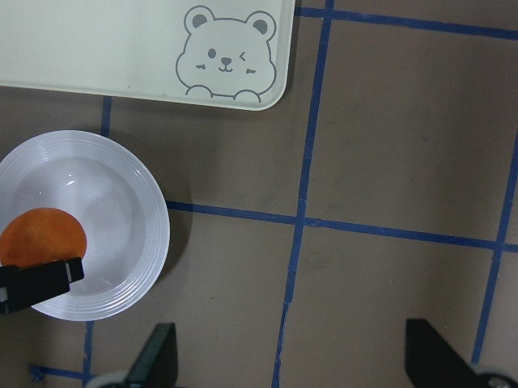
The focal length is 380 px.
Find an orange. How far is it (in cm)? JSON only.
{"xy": [45, 234], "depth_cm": 36.0}
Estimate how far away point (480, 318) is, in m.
0.45
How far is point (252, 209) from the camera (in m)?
0.45
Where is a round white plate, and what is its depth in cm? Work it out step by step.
Pixel: (78, 173)
Endpoints: (47, 133), (123, 310)
Size in the image = sqrt((123 - 47)^2 + (310 - 133)^2) = 193 px
Physical size ≈ 22.1 cm
Distance from the camera = focal length * physical size / size in the image = 380 * 22.1 / 193 = 43.5 cm
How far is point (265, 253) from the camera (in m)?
0.46
